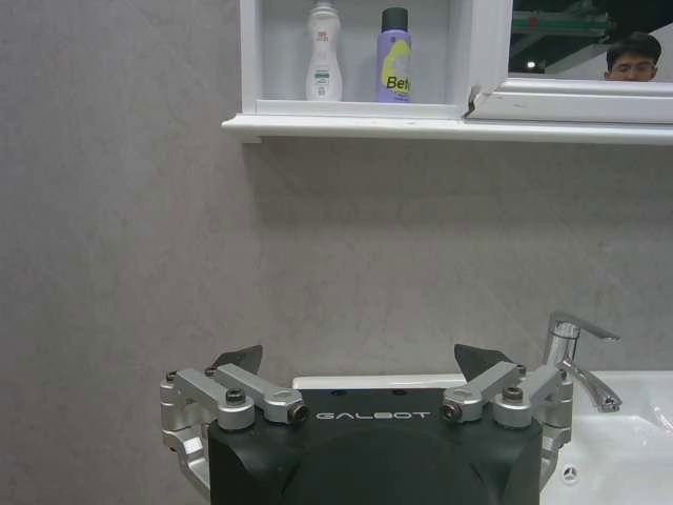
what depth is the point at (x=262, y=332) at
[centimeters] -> The camera is 64.9 cm from the point at (x=262, y=332).
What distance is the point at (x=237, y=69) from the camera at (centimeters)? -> It's 58.0 cm away.
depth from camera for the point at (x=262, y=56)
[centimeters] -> The camera is 54.6 cm from the point at (x=262, y=56).
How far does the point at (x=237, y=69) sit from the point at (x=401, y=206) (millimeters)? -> Roughly 306 mm.
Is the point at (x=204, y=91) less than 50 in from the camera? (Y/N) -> Y
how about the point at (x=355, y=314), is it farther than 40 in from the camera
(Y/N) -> N
